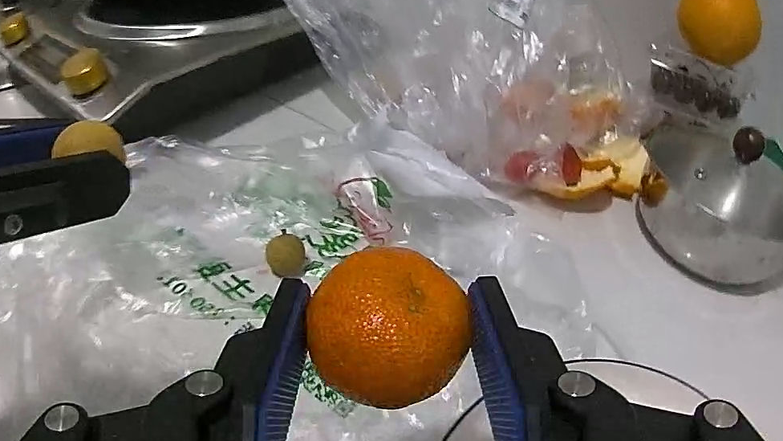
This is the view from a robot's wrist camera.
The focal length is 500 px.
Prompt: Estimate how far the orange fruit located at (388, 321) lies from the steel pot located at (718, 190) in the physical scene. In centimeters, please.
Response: 33.7 cm

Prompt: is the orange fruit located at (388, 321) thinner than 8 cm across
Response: yep

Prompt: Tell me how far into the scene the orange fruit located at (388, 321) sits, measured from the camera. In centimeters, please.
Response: 9.5 cm

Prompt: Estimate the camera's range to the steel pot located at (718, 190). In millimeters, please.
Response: 317 mm

